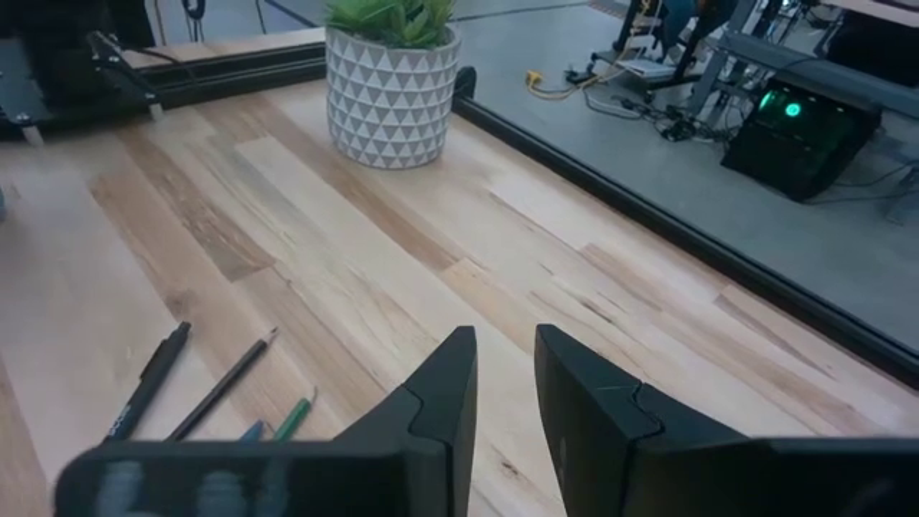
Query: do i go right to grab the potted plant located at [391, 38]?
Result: No
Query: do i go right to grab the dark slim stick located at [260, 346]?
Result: No
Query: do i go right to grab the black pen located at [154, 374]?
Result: No
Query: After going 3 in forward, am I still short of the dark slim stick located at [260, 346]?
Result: Yes
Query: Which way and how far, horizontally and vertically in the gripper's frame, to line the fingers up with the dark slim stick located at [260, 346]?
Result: Go 15 cm to the left and 11 cm down.
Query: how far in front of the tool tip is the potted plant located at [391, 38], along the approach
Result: Estimated 38 cm.
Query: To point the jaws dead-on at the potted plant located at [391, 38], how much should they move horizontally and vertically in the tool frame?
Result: To line the gripper up with the potted plant located at [391, 38] in its own frame, it should move 8 cm to the left and 10 cm up.
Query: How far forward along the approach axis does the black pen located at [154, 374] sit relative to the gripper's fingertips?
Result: About 14 cm, forward only.
